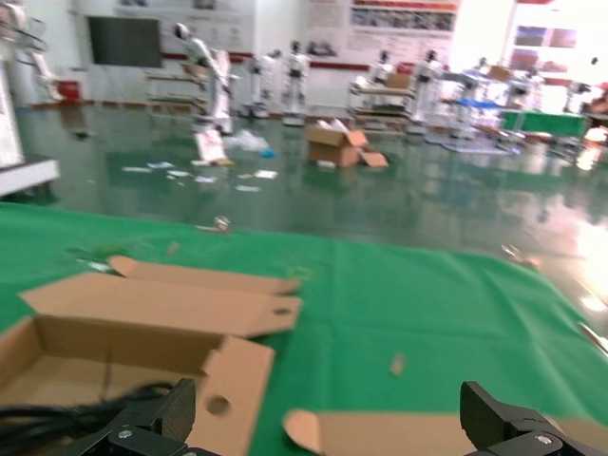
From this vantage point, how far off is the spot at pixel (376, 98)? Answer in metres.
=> Its depth is about 5.36 metres.
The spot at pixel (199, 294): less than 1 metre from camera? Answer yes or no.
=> yes
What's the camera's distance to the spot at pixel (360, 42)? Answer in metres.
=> About 5.49 metres.
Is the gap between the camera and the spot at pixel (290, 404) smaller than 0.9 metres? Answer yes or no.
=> yes
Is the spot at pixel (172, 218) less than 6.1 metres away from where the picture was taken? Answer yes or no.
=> yes
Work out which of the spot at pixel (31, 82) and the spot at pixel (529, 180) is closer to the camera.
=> The spot at pixel (529, 180), it seems.
